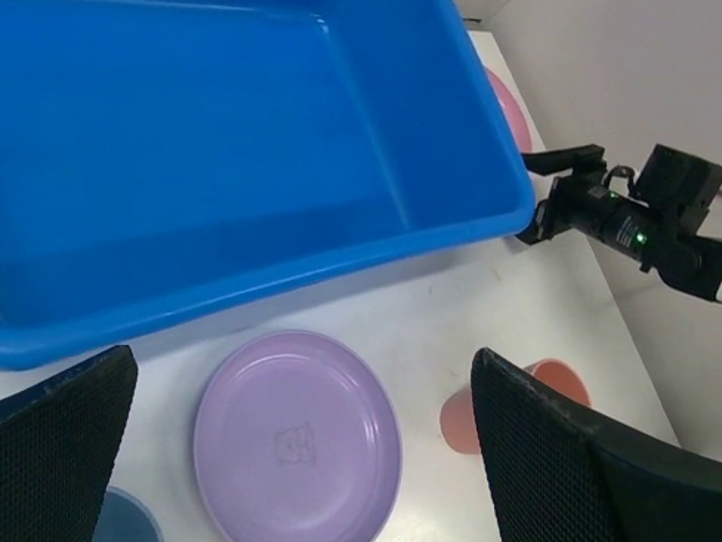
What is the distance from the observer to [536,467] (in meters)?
0.102

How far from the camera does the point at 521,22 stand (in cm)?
92.7

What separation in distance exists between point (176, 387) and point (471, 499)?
324mm

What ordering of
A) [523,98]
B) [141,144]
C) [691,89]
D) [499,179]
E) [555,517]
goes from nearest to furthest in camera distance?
1. [555,517]
2. [141,144]
3. [499,179]
4. [691,89]
5. [523,98]

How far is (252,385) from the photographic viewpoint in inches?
19.17

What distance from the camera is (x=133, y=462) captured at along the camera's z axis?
41.7 cm

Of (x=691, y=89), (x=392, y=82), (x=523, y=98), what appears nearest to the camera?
(x=392, y=82)

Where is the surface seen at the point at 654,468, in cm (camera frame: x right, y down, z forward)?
(3.8, 2.6, 7.6)

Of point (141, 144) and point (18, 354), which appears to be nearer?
point (18, 354)

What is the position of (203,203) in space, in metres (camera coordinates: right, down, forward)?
(-0.144, -0.061, 0.524)

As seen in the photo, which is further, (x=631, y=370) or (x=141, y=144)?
(x=631, y=370)

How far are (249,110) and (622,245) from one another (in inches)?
16.54

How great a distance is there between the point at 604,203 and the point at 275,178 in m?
0.365

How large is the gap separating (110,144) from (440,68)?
336mm

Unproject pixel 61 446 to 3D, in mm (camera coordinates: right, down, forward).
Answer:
(-56, 33, 103)

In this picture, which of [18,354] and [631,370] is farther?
[631,370]

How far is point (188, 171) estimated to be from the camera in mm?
527

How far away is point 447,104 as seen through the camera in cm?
61.3

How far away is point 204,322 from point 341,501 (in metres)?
0.195

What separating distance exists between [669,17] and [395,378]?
59.5 cm

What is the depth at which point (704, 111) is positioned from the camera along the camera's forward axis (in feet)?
2.522

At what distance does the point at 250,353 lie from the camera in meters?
0.490

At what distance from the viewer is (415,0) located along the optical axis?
0.618m
